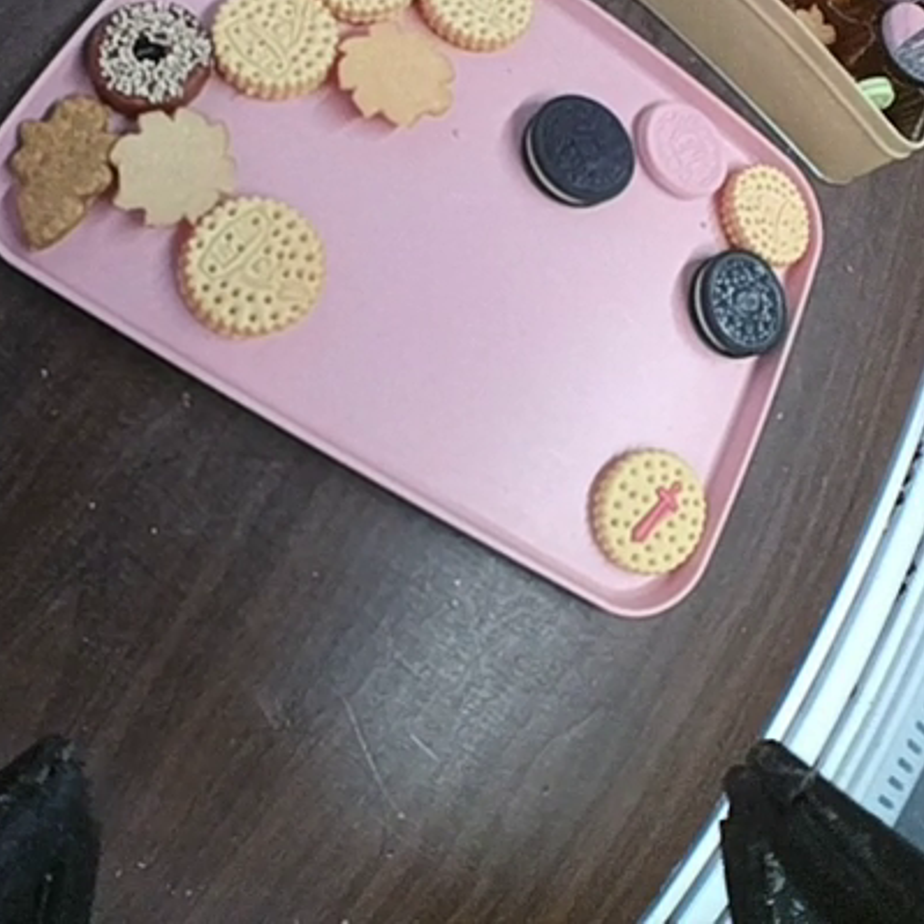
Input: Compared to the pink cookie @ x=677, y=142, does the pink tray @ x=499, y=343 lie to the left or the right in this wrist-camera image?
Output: Left
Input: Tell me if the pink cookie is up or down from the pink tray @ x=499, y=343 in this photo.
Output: Up
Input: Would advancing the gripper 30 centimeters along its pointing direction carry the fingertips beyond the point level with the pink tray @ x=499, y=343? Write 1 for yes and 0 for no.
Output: 1
